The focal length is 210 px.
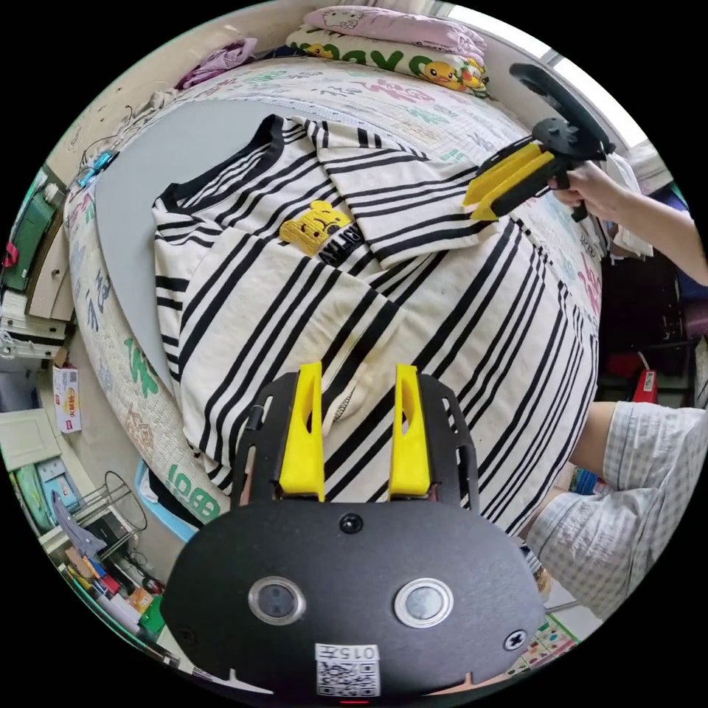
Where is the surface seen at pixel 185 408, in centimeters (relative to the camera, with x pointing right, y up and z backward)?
(-18.4, -5.1, -17.2)

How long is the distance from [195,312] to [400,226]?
9.19 inches

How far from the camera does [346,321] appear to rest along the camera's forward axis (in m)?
0.18

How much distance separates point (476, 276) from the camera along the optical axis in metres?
0.20

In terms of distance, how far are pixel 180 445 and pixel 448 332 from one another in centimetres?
32.6

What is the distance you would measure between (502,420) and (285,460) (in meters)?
0.23

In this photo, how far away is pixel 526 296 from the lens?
0.21 metres

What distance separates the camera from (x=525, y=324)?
0.21 m

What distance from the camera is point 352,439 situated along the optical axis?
177mm

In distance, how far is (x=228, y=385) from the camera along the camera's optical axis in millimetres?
176

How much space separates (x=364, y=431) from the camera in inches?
7.00

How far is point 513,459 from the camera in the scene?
0.20m

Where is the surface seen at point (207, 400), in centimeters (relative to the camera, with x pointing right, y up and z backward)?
(-14.7, -3.8, -16.9)

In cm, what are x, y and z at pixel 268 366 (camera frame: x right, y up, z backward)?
(-8.2, -0.5, -17.9)

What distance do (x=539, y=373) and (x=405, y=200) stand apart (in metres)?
0.27

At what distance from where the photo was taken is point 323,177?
0.20 m

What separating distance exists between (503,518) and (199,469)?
403 mm

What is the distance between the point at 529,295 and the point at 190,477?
19.18 inches
